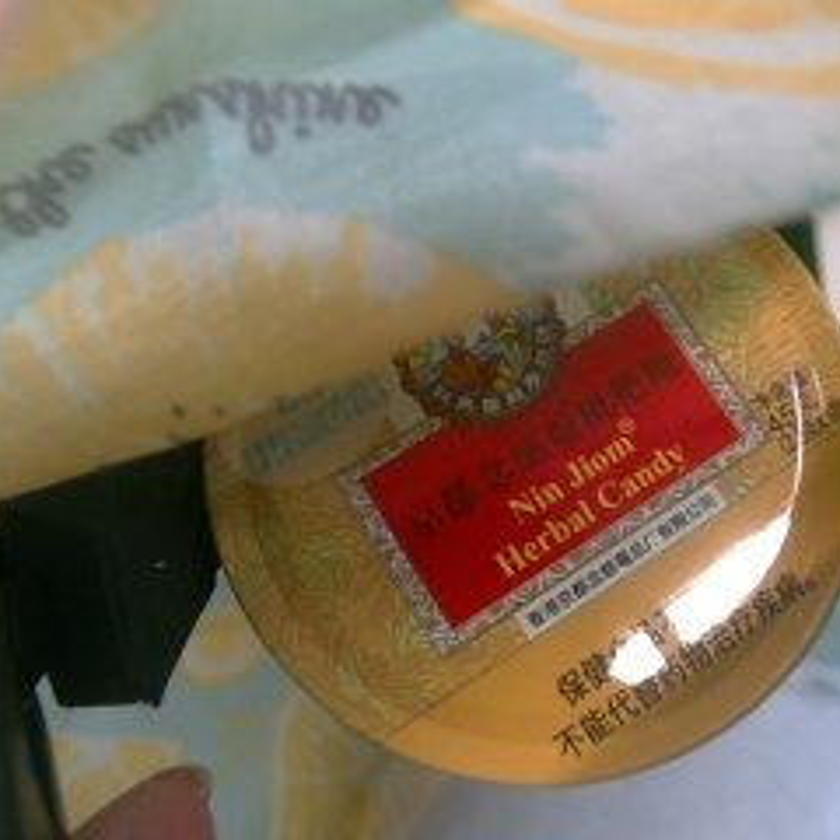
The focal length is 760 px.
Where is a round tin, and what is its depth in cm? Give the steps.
Position in the image: (537, 519)
Edge pixels: (485, 319), (647, 763)
Size in pixels = √((647 - 485)² + (763 - 319)²) = 473 px
True size ≈ 4.5 cm
Distance from the camera = focal length · true size / size in pixels = 760 · 4.5 / 473 = 7.2 cm
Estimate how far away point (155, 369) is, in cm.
7.4
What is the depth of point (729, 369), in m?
0.075
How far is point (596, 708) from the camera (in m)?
0.070
